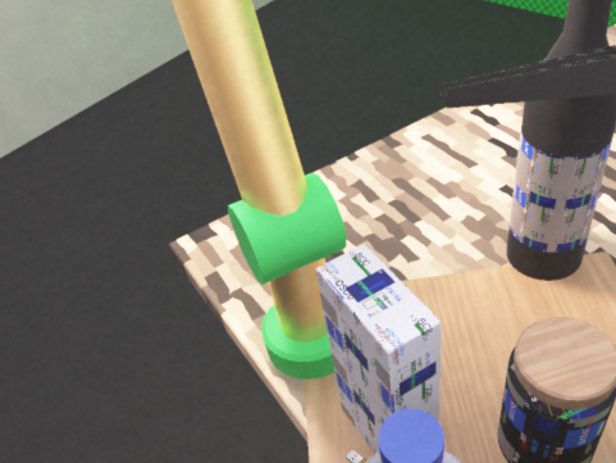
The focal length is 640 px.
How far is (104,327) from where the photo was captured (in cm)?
187.8

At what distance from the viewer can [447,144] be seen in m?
0.799

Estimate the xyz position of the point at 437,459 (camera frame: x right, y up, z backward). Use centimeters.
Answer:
(5.8, -10.2, -27.4)

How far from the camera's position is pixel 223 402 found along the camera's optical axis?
5.345 ft

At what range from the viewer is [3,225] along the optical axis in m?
2.300

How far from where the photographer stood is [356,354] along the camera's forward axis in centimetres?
42.4

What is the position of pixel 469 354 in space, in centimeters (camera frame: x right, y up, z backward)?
(14.7, -11.2, -56.4)

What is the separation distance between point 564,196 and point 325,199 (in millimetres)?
219

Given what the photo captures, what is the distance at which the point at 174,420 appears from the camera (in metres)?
1.611

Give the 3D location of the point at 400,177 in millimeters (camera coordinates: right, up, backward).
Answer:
(112, 64, -763)

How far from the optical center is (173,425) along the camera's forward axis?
1601 mm

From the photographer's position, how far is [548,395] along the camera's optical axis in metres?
0.393

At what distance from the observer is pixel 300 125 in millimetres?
2515
